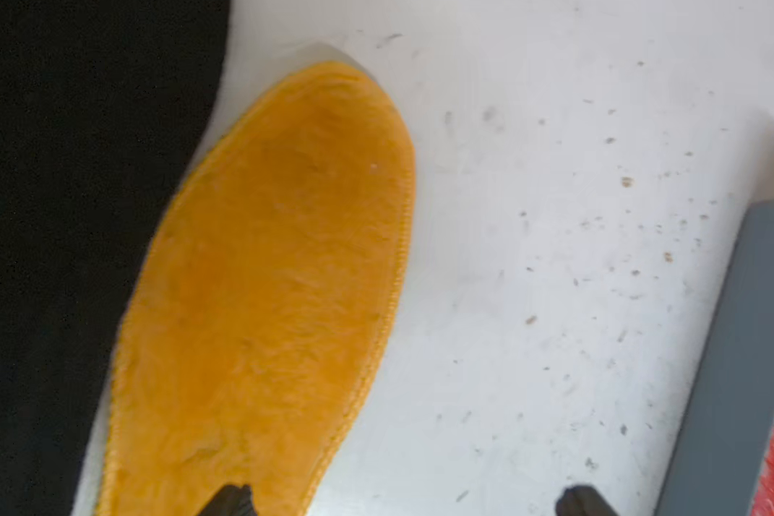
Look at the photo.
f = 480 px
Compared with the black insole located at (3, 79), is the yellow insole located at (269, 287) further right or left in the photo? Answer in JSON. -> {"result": "right"}
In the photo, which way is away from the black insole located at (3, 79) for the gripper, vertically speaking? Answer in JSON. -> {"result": "down"}
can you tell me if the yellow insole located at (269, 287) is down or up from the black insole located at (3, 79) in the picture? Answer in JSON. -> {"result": "down"}
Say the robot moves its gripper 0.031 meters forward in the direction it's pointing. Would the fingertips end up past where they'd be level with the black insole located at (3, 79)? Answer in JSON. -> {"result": false}
